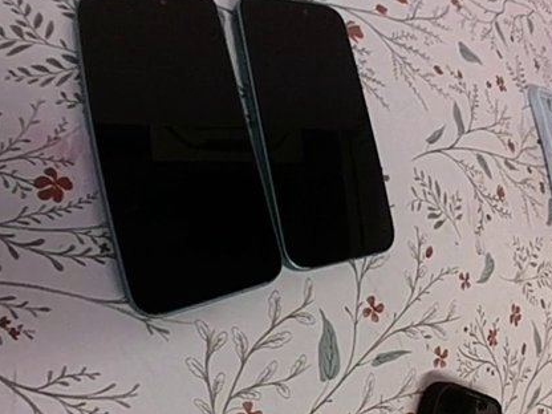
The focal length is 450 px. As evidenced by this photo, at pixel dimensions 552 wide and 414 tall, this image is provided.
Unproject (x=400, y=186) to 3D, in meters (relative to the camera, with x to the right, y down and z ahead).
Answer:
(0.073, -0.012, 0.260)

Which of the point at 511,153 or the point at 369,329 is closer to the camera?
the point at 369,329

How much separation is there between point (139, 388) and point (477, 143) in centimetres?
27.8

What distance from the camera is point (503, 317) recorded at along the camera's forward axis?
288 mm

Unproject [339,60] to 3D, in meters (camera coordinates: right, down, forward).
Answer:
(0.035, -0.082, 0.243)

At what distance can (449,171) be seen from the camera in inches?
11.31

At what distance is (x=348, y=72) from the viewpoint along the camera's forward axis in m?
0.24

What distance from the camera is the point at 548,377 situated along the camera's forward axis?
0.31m

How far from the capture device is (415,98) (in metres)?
0.29

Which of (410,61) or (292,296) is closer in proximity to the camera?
(292,296)

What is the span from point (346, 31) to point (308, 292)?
16.3 centimetres

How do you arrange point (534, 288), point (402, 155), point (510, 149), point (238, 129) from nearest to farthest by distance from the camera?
point (238, 129) → point (402, 155) → point (534, 288) → point (510, 149)

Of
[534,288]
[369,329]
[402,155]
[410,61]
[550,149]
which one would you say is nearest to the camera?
[369,329]

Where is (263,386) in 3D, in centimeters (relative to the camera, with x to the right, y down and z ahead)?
(-0.6, 8.0, 19.1)

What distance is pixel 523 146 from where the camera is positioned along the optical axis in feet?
1.16

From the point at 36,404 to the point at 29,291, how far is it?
43 millimetres

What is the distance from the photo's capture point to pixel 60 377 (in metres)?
0.15

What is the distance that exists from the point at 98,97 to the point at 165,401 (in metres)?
0.13

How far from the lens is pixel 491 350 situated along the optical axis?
27.5 cm

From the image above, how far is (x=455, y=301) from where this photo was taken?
0.26m

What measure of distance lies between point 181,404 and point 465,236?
0.21 metres

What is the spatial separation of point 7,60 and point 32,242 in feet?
0.26

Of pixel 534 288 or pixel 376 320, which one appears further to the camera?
pixel 534 288
